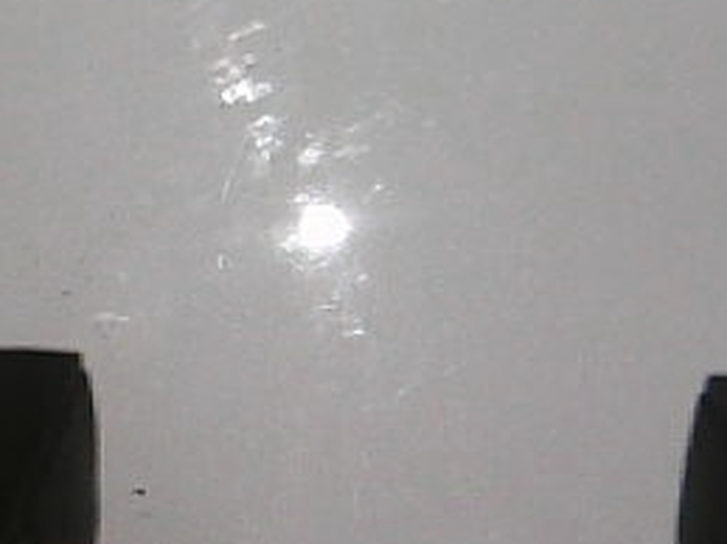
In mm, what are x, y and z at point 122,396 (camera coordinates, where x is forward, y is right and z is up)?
(412, -71, -36)

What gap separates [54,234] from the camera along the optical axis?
1.444ft

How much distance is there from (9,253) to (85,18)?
0.308 ft

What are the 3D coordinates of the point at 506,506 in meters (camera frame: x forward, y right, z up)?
(0.386, 0.040, -0.064)

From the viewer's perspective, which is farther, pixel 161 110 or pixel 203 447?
pixel 161 110

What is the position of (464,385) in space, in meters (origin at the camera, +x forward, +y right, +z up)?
(0.403, 0.029, -0.033)

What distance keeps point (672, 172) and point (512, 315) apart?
0.233 ft

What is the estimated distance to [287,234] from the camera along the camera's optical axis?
0.432 meters

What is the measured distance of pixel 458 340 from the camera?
0.410 m

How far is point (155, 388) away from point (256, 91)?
0.109m

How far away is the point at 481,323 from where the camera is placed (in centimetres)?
41.1

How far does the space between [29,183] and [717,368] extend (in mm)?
224

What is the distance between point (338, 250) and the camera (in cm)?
42.7

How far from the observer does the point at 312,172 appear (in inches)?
17.38

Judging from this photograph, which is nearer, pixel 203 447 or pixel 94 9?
pixel 203 447

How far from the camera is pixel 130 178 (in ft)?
1.466

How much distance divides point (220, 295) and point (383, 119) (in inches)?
3.15

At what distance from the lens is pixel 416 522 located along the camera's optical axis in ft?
1.268

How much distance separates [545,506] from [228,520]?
88 millimetres

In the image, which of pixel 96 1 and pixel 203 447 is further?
pixel 96 1

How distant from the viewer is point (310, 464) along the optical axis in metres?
0.397
